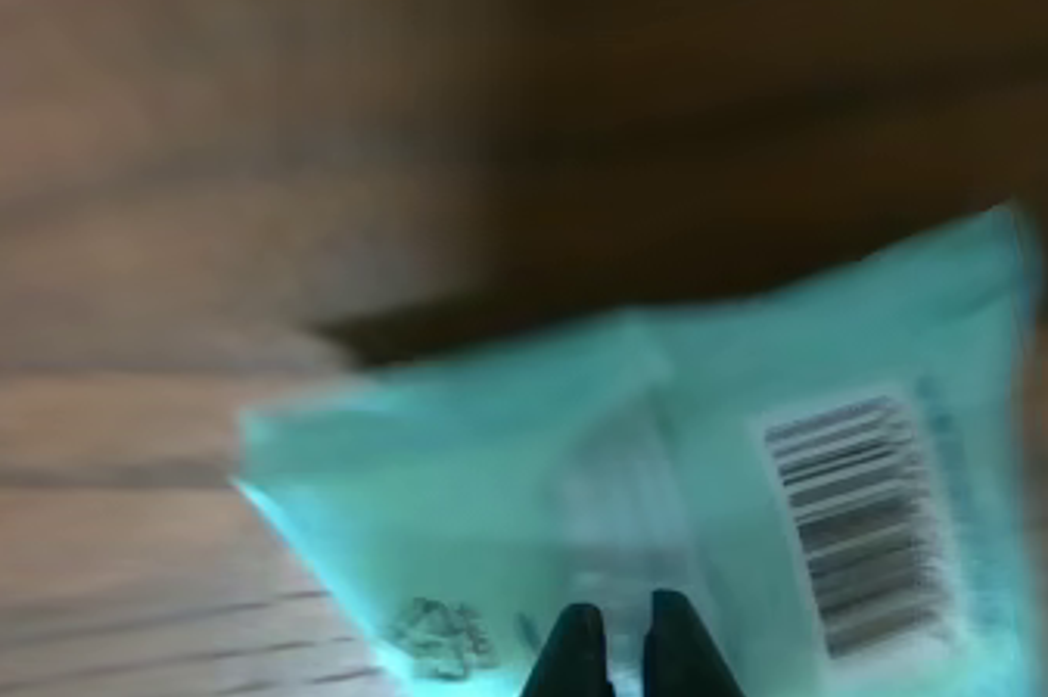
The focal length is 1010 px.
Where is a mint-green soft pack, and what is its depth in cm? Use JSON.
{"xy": [747, 452], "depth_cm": 11.8}
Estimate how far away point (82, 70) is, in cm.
12.0
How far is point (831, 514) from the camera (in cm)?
11.9
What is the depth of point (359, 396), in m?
0.125
